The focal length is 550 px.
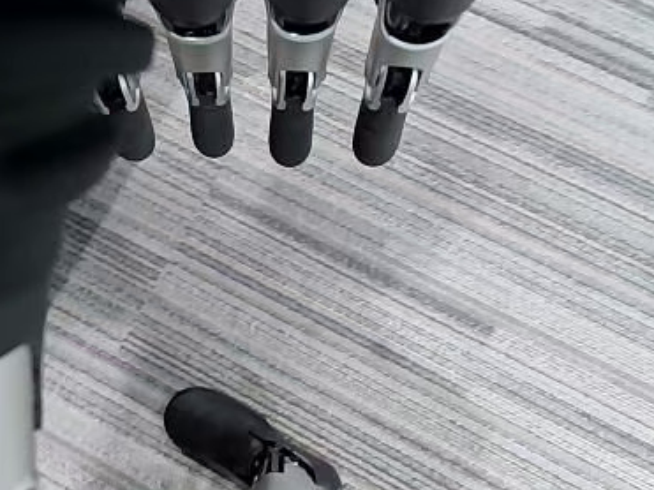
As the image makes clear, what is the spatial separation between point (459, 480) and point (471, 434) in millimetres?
47

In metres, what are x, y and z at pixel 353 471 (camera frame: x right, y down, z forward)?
(0.026, 0.226, 0.551)

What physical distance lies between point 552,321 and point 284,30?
1.818ft

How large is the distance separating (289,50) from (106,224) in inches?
19.60

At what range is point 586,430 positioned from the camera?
58.9 centimetres

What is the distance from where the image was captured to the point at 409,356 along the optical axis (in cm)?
58.8

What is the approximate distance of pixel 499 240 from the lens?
2.073 ft

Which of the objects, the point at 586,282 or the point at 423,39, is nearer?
the point at 423,39

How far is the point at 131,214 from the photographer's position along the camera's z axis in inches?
23.35

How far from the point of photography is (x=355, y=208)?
2.046ft

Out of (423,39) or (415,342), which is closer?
(423,39)

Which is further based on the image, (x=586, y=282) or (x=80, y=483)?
(x=586, y=282)

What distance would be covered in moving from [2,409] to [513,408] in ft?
1.919

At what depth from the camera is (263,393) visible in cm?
56.0

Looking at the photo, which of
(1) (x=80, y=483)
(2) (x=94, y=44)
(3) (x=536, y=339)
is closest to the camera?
(2) (x=94, y=44)

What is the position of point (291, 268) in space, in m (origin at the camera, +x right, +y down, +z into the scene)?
(-0.039, 0.025, 0.598)

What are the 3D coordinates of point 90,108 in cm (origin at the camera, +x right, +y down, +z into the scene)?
(-2.8, -1.6, 6.3)

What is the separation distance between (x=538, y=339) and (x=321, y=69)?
1.696ft

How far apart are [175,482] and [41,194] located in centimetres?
53.4

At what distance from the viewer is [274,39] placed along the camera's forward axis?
14.5 cm

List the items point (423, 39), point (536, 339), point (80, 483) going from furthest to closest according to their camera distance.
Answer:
point (536, 339) > point (80, 483) > point (423, 39)

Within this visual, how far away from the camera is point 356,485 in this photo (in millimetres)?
548

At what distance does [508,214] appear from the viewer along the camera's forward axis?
640mm
